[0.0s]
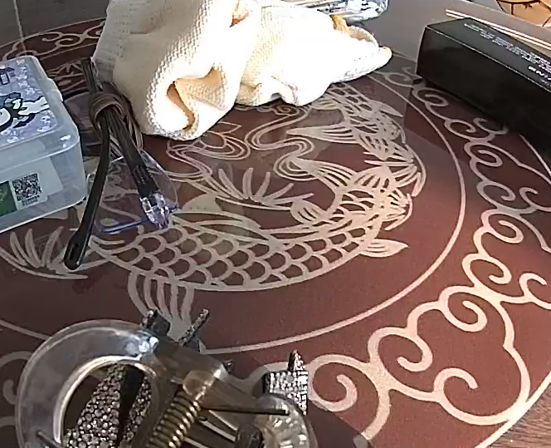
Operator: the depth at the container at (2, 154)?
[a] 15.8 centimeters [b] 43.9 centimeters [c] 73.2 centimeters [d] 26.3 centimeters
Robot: [a]
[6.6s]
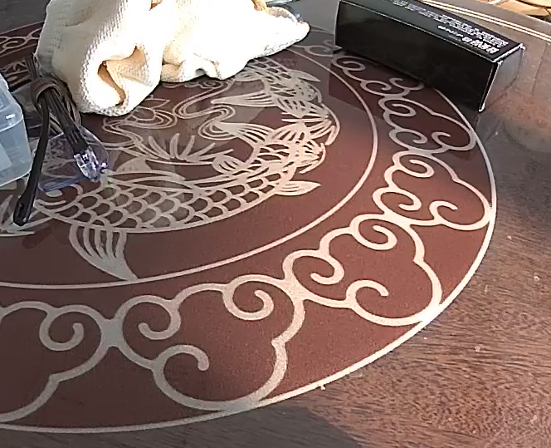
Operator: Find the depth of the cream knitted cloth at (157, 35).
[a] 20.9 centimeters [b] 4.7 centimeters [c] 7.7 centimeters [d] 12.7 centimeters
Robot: [a]
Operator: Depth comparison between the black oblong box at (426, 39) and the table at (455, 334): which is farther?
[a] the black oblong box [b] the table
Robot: [a]
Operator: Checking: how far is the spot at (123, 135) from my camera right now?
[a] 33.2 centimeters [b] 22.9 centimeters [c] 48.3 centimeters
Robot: [b]
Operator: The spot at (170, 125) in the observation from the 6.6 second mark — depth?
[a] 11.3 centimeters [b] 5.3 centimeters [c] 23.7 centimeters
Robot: [c]
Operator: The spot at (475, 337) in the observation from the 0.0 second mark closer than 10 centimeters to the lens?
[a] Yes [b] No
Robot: [b]
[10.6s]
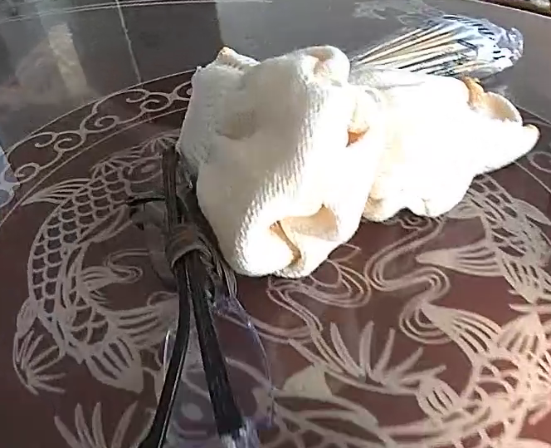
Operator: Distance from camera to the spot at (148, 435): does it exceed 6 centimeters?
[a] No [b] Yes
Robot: [b]
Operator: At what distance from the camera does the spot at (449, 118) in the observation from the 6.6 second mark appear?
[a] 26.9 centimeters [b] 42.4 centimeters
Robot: [a]
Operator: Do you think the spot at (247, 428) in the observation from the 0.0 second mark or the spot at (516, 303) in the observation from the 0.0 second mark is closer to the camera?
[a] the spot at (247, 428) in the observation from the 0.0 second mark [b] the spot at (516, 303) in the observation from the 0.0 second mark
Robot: [a]
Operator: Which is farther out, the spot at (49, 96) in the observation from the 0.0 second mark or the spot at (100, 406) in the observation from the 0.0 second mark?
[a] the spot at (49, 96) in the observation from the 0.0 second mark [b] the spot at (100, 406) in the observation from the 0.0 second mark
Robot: [a]
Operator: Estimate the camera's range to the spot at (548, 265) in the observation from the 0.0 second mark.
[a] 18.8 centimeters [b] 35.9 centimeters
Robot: [a]
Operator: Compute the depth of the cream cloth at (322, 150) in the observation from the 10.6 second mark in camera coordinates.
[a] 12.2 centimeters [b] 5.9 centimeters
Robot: [a]
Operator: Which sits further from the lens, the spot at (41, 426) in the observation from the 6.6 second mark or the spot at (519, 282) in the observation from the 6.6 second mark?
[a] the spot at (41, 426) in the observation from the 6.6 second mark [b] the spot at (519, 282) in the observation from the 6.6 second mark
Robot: [b]
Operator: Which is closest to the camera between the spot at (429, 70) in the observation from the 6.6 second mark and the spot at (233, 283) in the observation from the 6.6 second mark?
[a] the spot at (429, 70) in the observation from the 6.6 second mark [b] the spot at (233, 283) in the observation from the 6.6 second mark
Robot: [b]
